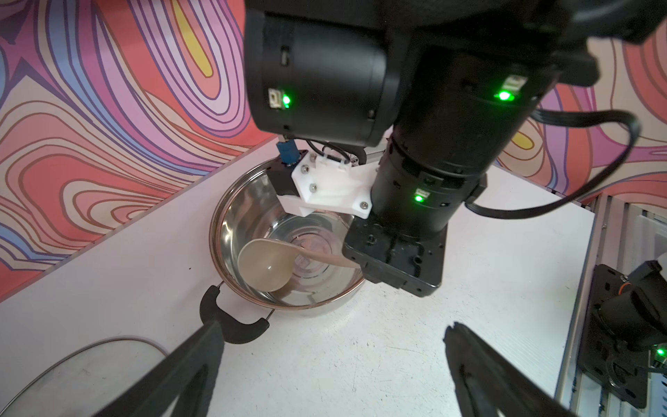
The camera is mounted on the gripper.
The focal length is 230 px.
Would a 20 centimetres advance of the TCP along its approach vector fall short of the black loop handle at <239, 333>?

No.

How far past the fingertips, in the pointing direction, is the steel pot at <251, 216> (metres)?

0.288 metres.

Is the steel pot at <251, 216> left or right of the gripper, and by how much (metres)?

Left 0.144 metres.

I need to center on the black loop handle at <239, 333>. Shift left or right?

Left.

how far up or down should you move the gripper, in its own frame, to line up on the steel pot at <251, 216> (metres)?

Down 0.110 metres.

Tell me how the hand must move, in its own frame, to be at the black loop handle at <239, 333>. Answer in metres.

Left 0.102 metres, down 0.140 metres and forward 0.102 metres.

